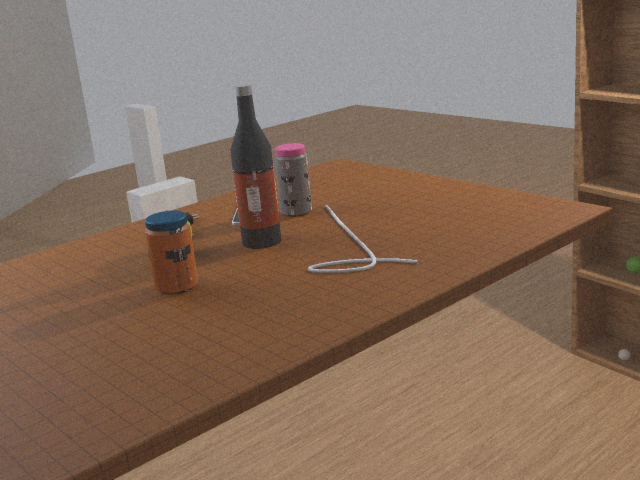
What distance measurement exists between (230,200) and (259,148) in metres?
0.40

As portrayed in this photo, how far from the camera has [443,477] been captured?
92.32 inches

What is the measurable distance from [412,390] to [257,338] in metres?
1.72

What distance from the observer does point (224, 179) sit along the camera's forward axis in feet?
18.65

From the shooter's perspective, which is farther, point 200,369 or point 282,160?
point 282,160

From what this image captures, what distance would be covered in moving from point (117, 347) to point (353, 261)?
1.439ft

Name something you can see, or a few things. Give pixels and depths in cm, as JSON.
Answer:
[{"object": "bottle", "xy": [254, 177], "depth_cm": 149.7}]

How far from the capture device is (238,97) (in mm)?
1475

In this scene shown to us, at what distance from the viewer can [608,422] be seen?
99.52 inches

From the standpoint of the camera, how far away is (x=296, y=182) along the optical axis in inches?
66.06

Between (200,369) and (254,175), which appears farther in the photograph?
(254,175)

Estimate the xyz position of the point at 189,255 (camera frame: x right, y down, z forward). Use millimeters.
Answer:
(-217, 26, 1363)

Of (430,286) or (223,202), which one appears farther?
(223,202)

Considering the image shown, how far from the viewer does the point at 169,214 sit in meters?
1.37

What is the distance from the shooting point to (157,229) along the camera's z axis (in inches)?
52.36

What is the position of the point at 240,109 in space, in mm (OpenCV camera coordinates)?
(-143, -235, 1480)

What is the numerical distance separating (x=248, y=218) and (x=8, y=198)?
13.917ft

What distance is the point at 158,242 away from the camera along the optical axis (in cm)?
133.5
